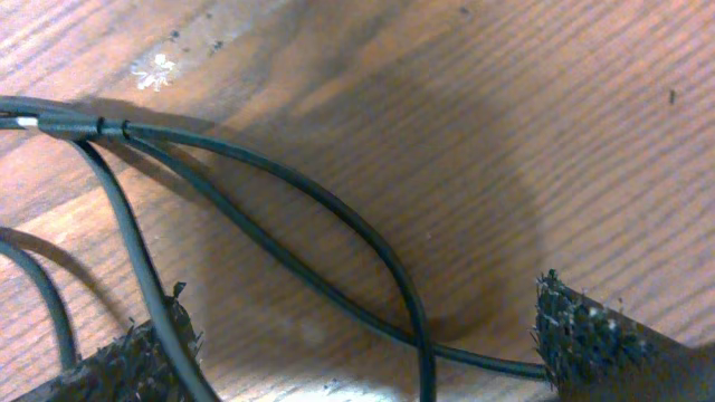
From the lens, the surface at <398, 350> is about 11.4 cm away.
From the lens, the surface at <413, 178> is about 12.0 cm away.
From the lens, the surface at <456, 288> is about 11.5 cm away.
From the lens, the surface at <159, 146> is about 12.8 cm away.
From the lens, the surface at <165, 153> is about 12.6 cm away.
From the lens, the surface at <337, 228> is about 12.0 cm away.
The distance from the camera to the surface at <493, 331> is 11.2 cm.
